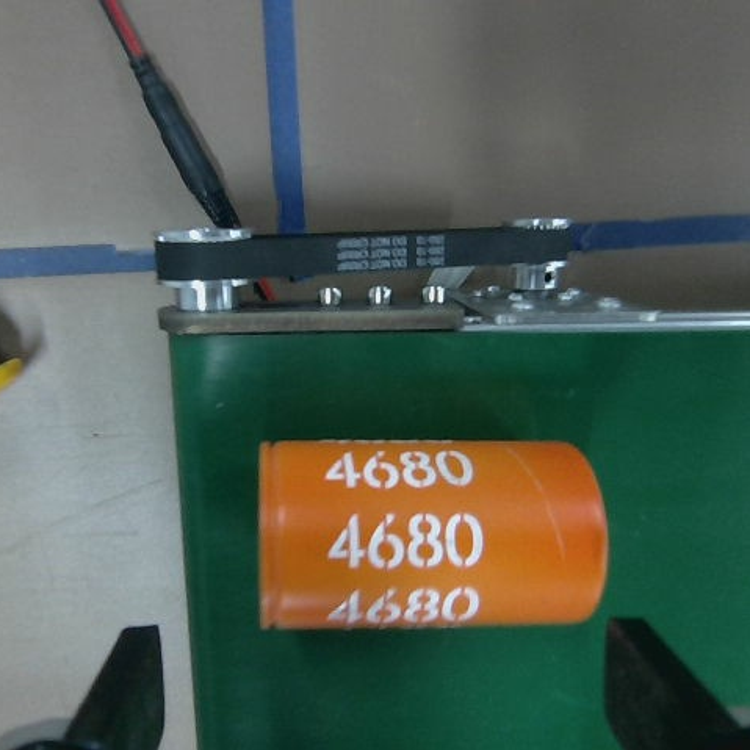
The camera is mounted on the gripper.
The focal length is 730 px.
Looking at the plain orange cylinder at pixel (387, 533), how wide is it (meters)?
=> Approx. 0.043m.
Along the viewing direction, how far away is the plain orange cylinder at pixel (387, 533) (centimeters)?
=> Approx. 16.2cm.
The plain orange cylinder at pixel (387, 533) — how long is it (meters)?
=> Approx. 0.080m.
